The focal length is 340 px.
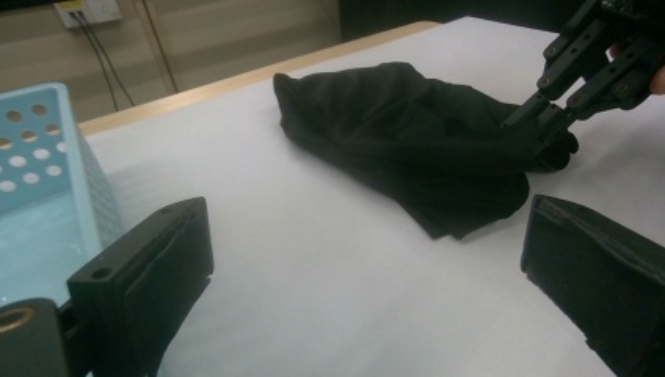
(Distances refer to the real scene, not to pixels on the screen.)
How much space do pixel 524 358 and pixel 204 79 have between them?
1577 mm

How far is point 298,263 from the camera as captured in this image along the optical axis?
214 millimetres

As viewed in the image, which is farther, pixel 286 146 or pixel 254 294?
pixel 286 146

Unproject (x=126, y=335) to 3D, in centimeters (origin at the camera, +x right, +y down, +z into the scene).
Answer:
(-3.7, 2.6, 6.0)

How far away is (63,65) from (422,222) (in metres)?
1.384

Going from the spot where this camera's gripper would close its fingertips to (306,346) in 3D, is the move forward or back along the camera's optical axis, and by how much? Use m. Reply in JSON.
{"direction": "forward", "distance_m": 0.060}

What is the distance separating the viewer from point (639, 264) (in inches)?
2.45

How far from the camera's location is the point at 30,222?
25.2cm

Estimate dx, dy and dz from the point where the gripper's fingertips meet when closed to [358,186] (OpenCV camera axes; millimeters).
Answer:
(10, -10, 156)

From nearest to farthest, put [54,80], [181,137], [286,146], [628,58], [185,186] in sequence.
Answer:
1. [628,58]
2. [185,186]
3. [286,146]
4. [181,137]
5. [54,80]

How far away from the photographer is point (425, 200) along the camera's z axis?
0.786ft

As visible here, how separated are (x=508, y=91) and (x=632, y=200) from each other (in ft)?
0.603

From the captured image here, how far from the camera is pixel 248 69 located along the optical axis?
5.240 ft

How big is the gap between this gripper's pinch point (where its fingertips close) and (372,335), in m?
0.093

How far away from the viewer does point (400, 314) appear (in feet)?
0.603

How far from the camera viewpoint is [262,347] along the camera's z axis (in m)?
0.174

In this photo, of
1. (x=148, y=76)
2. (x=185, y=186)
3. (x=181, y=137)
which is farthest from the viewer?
(x=148, y=76)

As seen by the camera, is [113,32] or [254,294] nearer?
[254,294]

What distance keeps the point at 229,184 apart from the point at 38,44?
48.98 inches

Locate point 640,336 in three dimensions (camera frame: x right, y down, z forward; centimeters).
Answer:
(5.7, 2.7, 6.3)

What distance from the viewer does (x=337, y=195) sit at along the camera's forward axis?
26.2 cm

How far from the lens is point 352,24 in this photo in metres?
1.503

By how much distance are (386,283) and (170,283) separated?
147mm

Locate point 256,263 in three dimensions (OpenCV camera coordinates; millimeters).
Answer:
(-49, 47, 216)

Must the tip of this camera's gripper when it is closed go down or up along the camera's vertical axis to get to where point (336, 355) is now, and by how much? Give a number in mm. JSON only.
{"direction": "down", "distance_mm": 76}

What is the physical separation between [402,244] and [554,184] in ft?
0.442

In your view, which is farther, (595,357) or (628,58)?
(628,58)
